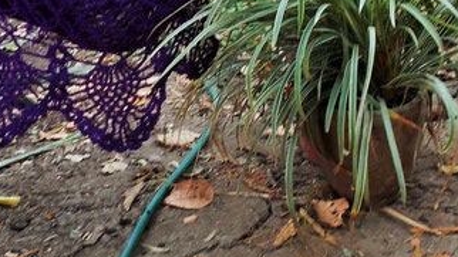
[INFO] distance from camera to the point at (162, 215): 2.44 m
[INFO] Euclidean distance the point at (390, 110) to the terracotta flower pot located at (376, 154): 0.10 m
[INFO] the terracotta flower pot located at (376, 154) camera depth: 2.23 m
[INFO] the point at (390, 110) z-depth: 2.20 m
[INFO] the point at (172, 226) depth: 2.39 m
